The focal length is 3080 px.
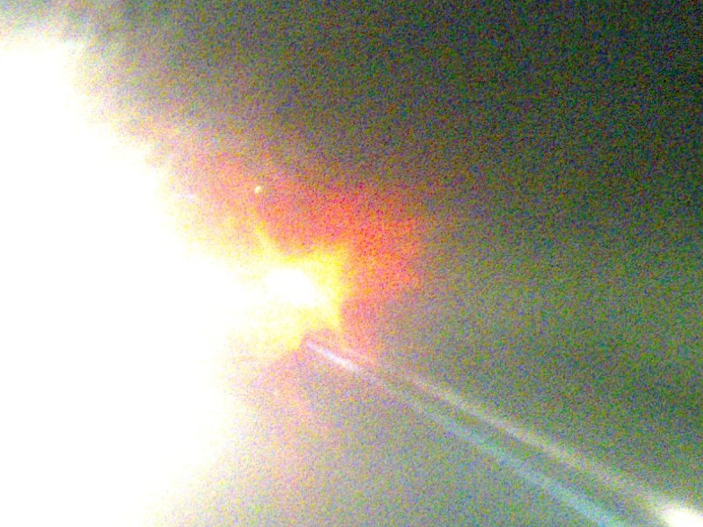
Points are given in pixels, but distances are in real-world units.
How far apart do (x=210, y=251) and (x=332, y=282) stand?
968mm

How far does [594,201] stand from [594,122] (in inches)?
47.5

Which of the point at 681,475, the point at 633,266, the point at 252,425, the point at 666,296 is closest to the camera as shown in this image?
the point at 681,475

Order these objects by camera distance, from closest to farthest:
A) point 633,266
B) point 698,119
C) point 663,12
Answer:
point 633,266
point 698,119
point 663,12

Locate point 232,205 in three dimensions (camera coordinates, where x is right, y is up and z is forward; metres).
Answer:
(-0.90, 0.44, 23.24)

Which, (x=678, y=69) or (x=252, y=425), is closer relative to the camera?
(x=252, y=425)

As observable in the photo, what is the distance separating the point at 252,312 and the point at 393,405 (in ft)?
4.16

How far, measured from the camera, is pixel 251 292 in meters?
23.2

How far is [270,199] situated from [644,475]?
7.64 m

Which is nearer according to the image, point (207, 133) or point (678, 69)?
point (207, 133)

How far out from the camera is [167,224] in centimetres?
2319

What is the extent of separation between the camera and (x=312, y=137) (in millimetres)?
23215

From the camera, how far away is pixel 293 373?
23266 mm

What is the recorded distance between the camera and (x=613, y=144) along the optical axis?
46.6 meters

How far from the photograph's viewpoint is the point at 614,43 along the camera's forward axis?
153ft

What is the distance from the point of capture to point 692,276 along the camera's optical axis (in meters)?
32.8

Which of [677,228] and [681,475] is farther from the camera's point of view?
[677,228]

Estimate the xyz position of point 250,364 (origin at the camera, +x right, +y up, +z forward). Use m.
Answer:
(-0.76, -0.75, 23.19)

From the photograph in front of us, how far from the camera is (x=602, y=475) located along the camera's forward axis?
1593 centimetres

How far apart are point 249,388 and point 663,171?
2416 centimetres

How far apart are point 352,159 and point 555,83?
24.4m

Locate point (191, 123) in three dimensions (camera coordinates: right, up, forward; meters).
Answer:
(-1.21, 1.06, 23.29)

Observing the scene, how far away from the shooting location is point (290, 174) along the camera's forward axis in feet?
76.3
